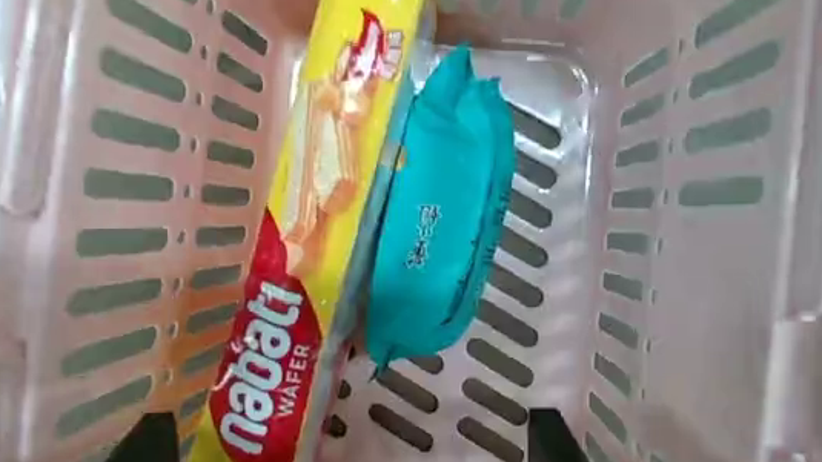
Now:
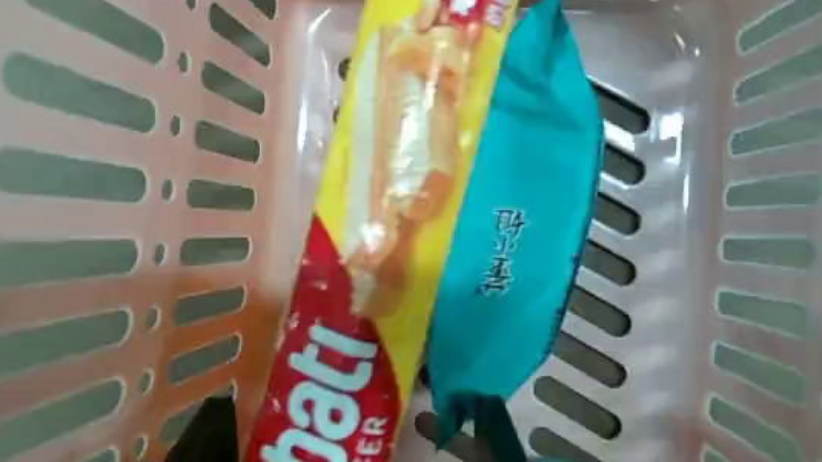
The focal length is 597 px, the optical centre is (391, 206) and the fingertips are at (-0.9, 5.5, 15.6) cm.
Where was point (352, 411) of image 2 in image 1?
[285, 339]
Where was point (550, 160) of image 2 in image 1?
[458, 168]
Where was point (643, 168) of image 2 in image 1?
[555, 176]
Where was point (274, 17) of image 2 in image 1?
[266, 54]
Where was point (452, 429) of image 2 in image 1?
[382, 365]
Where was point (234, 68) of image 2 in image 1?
[234, 97]
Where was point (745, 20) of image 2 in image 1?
[627, 65]
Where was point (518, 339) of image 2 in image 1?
[429, 301]
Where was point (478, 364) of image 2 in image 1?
[397, 319]
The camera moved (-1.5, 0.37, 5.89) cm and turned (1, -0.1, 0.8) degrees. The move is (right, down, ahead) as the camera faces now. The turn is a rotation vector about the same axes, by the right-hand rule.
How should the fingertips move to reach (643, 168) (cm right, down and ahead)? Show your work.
In image 1: (555, 176)
Lens distortion: small
Without the rotation = (555, 176) rotated by (-1, 0.1, -0.8) degrees = (556, 184)
Disparity in x = 556 - 643 = -87 px
Pixels from centre = 556 - 391 = 165 px
Depth = (focal length × move right - pixels from centre × move ahead) / disparity = (597 × (-1.5) - 165 × 5.89) / (-87) = (-895.5 - 971.85) / (-87) = -1867.35 / (-87) = 21.5 cm
Right of the camera = (x - centre x) × depth / focal length = (643 - 391) × 21.5 / 597 = 9.1 cm
Down from the camera = (y - centre y) × depth / focal length = (168 - 206) × 21.5 / 597 = -1.4 cm
From the fingertips = (right, down, depth) - fingertips = (9.1, -1.4, 21.5) - (-0.9, 5.5, 15.6) = (10.0, -6.9, 5.9) cm
Between the fingers? no
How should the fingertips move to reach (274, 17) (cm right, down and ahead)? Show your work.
In image 1: (266, 54)
Lens distortion: small
Without the rotation = (266, 54) rotated by (-1, 0.1, -0.8) degrees = (266, 67)
Disparity in y = 67 - 17 = 50 px
Pixels from centre = 67 - 206 = -139 px
Depth = (focal length × move down - pixels from centre × move ahead) / disparity = (597 × 0.37 - (-139) × 5.89) / 50 = (220.89 - (-818.71)) / 50 = 1039.6 / 50 = 20.8 cm
Right of the camera = (x - centre x) × depth / focal length = (274 - 391) × 20.8 / 597 = -4.1 cm
Down from the camera = (y - centre y) × depth / focal length = (17 - 206) × 20.8 / 597 = -6.6 cm
From the fingertips = (right, down, depth) - fingertips = (-4.1, -6.6, 20.8) - (-0.9, 5.5, 15.6) = (-3.2, -12.1, 5.2) cm
Between the fingers? no
